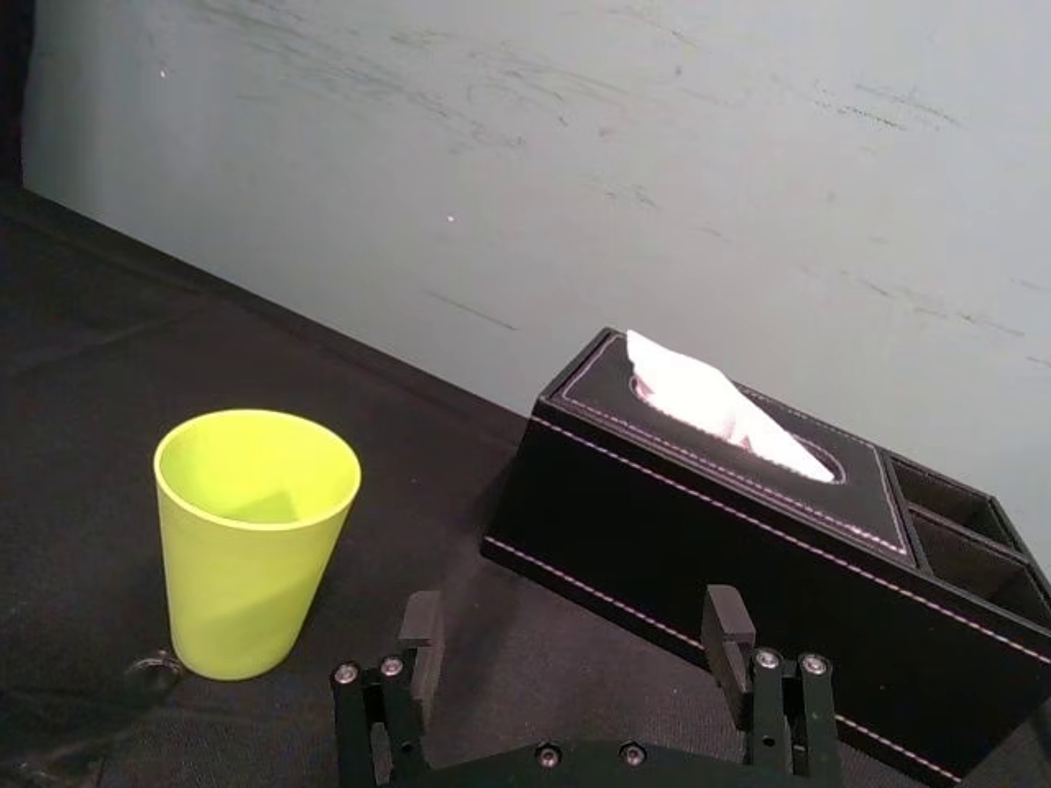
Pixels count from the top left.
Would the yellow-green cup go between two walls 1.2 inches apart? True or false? false
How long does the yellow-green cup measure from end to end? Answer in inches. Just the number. 3.6
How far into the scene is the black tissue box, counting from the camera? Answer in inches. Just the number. 10.1
